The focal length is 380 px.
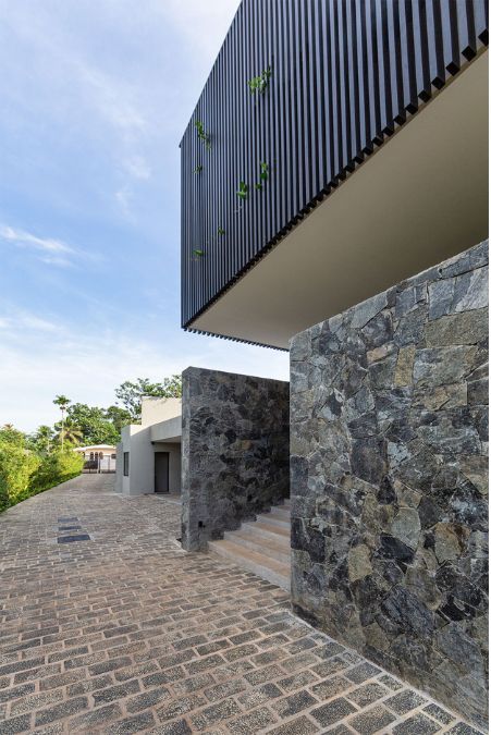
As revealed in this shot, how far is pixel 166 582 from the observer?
4.38 m

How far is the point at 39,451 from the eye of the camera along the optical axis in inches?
1225

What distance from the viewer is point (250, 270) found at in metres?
5.95

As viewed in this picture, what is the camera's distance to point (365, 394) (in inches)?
113

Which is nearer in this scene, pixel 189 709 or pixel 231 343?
pixel 189 709

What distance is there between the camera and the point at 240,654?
2748mm

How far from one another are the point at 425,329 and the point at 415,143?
2082 millimetres

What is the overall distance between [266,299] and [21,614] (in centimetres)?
561

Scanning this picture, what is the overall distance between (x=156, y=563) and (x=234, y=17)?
8.43 metres

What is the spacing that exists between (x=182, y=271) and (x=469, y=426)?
275 inches

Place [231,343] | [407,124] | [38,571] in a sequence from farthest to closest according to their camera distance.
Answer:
[231,343]
[38,571]
[407,124]

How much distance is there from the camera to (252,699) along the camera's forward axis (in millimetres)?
2236

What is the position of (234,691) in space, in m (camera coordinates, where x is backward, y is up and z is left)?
(-2.31, -1.96, 0.07)

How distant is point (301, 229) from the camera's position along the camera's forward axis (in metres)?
4.84

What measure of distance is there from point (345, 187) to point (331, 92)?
1.03 meters

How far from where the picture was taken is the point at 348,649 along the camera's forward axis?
281cm

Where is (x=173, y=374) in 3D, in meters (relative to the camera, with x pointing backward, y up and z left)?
(-31.53, -0.54, 5.93)

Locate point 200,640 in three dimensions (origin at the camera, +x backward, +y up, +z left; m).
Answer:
(-2.98, -2.13, 0.35)

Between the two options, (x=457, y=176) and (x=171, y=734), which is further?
(x=457, y=176)

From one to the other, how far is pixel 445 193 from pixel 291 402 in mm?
2813

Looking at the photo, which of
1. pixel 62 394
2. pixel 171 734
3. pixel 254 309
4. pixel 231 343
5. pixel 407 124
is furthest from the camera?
pixel 62 394

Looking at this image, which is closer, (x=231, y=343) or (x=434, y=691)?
(x=434, y=691)

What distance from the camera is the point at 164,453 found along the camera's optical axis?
54.7ft
